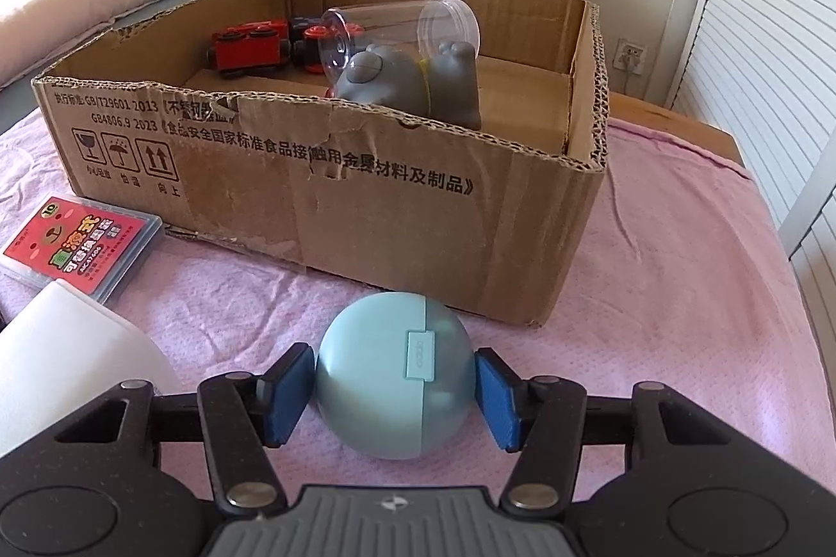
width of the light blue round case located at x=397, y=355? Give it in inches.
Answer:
1.6 inches
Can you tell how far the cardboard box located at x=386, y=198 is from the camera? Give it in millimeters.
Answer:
151 millimeters
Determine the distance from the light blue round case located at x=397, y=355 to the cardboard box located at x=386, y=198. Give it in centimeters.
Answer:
5.4 centimeters
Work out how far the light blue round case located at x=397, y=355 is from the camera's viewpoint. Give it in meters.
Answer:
0.117 meters
